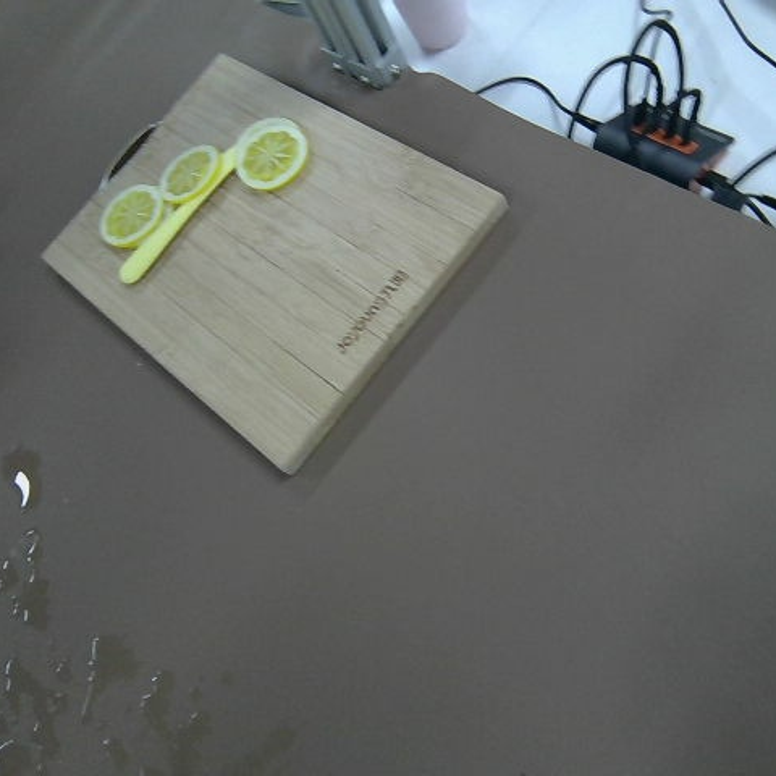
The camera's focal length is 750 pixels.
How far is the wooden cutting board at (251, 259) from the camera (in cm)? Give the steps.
Physical span ≈ 23.7 cm
Edges: (165, 368), (360, 124)
Span in the image = sqrt((360 - 165)^2 + (368 - 124)^2) = 312 px
Depth = focal length * physical span / span in the image = 750 * 23.7 / 312 = 57.0 cm
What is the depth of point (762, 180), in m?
0.572
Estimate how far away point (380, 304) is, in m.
0.510
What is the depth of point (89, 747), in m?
0.474
